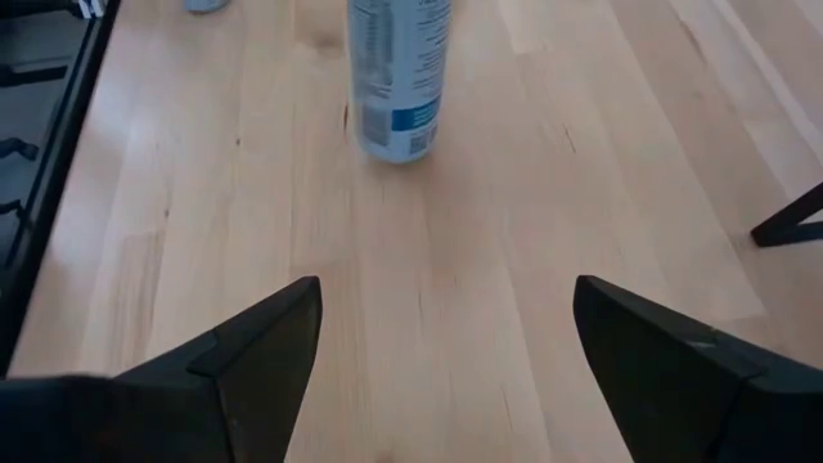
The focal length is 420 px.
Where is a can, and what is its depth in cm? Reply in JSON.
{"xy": [399, 27], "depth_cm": 20.5}
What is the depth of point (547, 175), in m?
0.294
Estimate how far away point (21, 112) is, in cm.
154.7
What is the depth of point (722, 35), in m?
0.338
